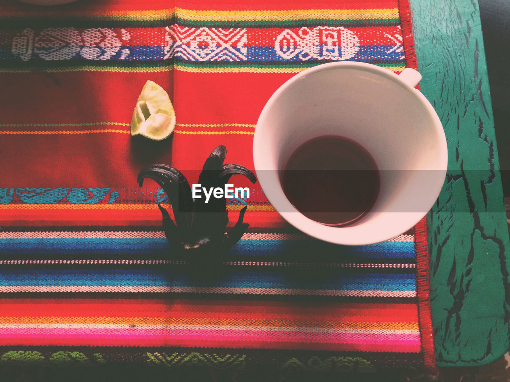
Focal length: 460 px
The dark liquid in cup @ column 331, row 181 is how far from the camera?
0.259 metres

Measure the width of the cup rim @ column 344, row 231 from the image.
0.086 metres

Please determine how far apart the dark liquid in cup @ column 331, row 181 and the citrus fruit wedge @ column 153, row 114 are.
0.125 metres

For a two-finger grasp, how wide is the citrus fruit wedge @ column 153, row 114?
0.028 metres

